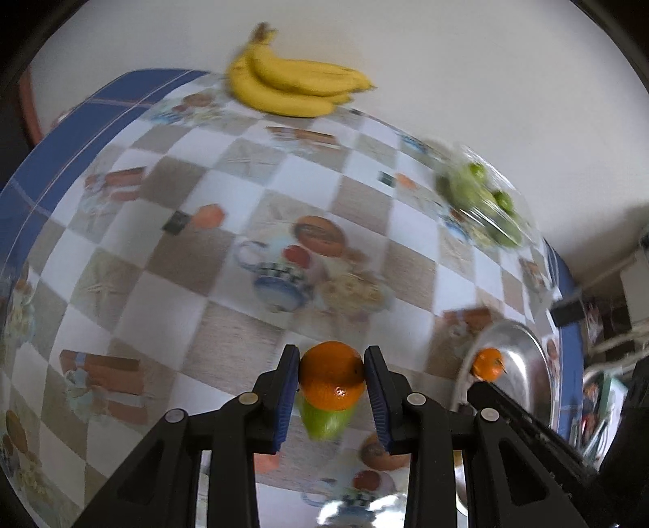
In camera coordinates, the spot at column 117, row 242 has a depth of six inches.
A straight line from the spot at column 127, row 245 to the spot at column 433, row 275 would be twelve inches long.
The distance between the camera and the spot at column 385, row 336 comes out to eight inches.
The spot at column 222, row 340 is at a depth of seven inches.
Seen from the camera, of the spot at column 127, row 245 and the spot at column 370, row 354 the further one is the spot at column 127, row 245.
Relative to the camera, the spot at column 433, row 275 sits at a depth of ten inches.
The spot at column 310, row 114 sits eleven inches from the camera.
